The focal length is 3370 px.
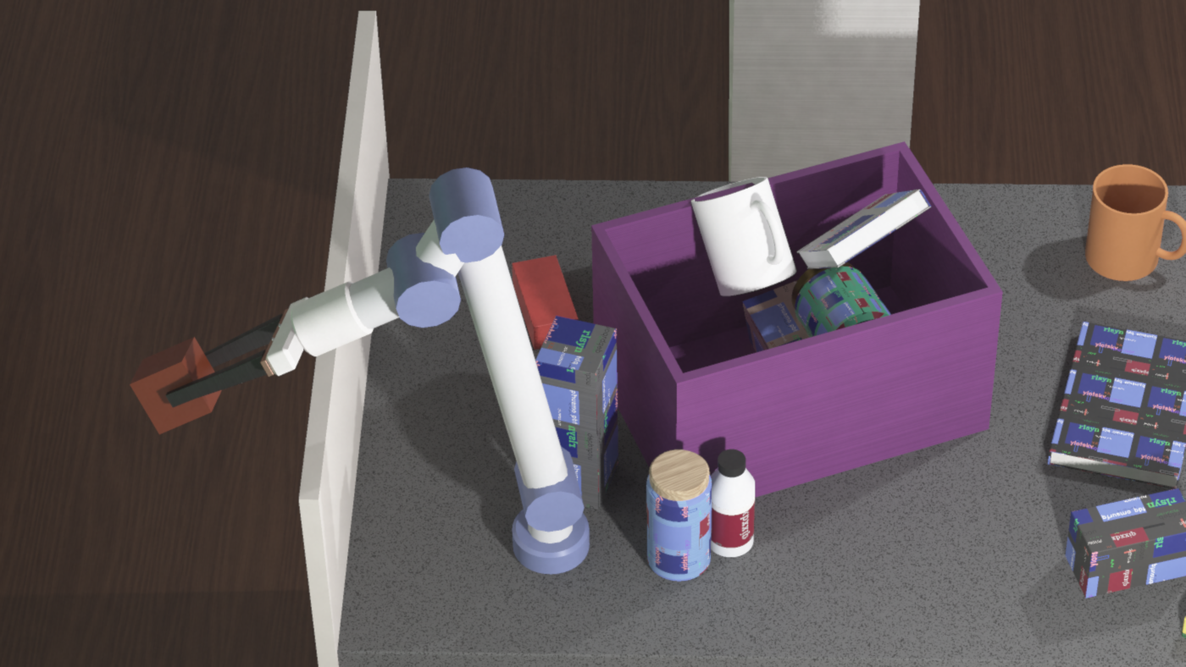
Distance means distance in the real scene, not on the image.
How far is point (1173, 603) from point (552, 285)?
816 millimetres

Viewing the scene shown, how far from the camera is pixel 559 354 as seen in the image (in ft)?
11.832

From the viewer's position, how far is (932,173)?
17.307 feet

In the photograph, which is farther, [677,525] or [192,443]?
[192,443]

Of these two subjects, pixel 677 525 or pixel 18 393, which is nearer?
pixel 677 525

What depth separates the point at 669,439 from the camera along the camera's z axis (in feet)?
12.018

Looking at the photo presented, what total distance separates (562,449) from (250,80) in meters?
1.964

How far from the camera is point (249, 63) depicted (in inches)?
215.93

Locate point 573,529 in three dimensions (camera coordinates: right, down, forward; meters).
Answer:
(-0.021, 0.214, 3.675)

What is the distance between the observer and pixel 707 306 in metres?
3.887

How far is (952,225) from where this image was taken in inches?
146.99

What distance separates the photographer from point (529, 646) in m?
3.607

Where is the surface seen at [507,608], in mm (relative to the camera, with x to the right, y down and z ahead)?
(-93, 297, 3644)

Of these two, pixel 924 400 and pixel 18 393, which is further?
pixel 18 393

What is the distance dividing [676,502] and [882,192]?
507 mm

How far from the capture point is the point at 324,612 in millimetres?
3543

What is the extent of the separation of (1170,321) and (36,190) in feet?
6.763
